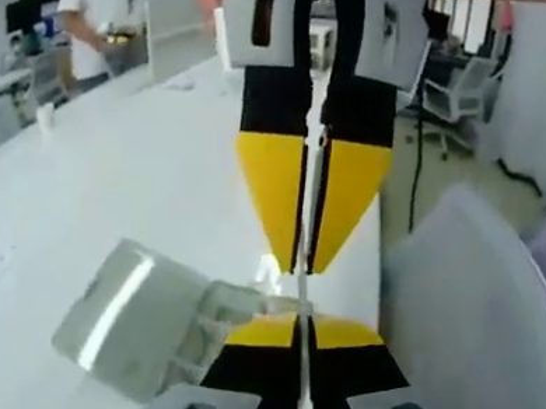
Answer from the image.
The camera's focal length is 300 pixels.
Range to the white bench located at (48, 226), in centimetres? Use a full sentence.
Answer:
The white bench located at (48, 226) has a depth from the camera of 43.4 centimetres.
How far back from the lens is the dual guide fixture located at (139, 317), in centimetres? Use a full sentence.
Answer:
The dual guide fixture located at (139, 317) sits 27.3 centimetres from the camera.
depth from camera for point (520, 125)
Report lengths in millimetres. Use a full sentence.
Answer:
From the viewpoint of this photo, point (520, 125) is 1768 millimetres away.
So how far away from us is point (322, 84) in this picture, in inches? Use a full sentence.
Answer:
The z-distance from the camera to point (322, 84) is 41.9 inches.
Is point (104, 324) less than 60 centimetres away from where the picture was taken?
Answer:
yes
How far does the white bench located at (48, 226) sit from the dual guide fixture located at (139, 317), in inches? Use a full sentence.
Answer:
The straight-line distance between the dual guide fixture located at (139, 317) and the white bench located at (48, 226) is 12.9 inches.
